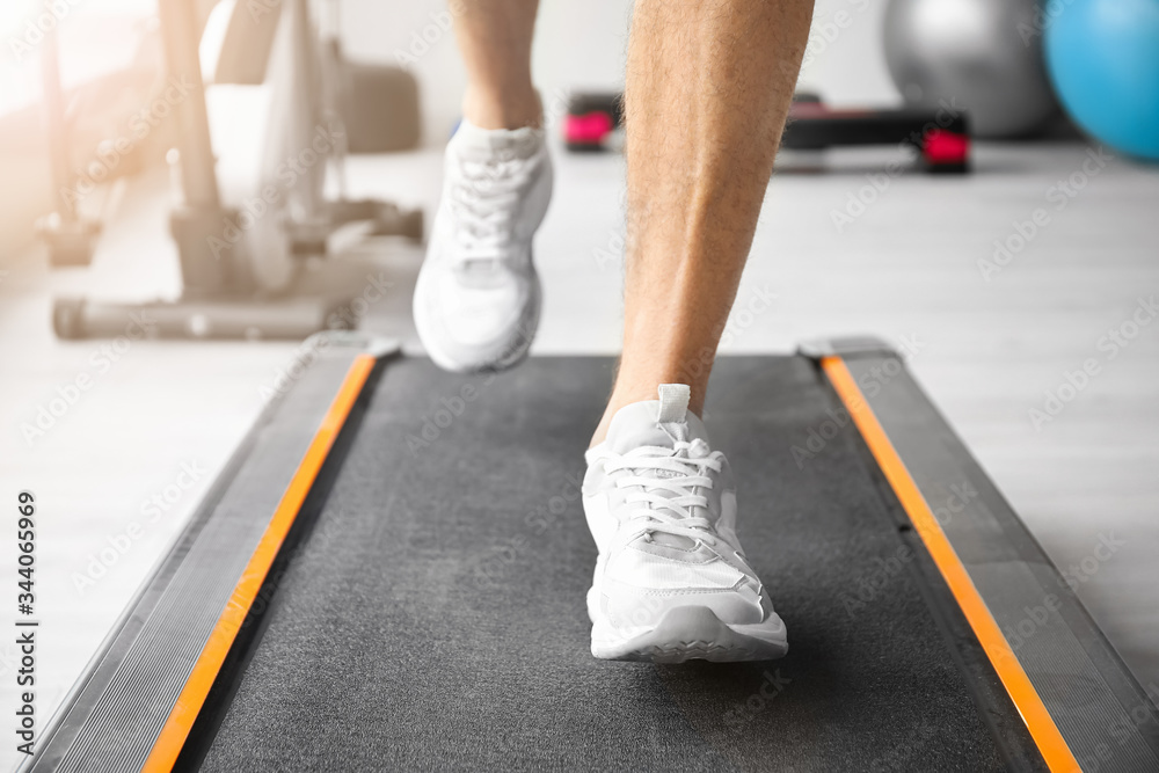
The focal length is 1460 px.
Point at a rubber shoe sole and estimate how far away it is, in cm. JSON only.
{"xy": [693, 639], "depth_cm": 80.3}
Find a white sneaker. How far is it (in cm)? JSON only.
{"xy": [671, 544], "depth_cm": 86.1}
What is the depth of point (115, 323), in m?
1.54
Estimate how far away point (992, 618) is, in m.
0.92
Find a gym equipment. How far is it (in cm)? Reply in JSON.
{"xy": [807, 128], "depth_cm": 238.0}
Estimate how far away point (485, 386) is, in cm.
129.3
